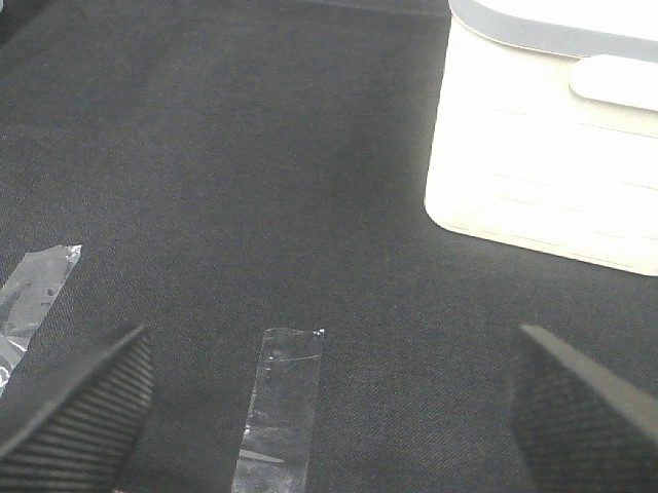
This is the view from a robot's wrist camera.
distance camera to the point at <167, 67> (mm):
562
depth at the point at <318, 136> (mm):
494
Distance (the point at <394, 42>, the point at <318, 136>) (mm):
188
camera-to-point at <516, 274> distance (mm):
393
closer one (the point at <5, 358>, the point at <394, 42>):
point at <5, 358>
nearest to cam (the point at <214, 404>|the point at <110, 204>):
point at <214, 404>
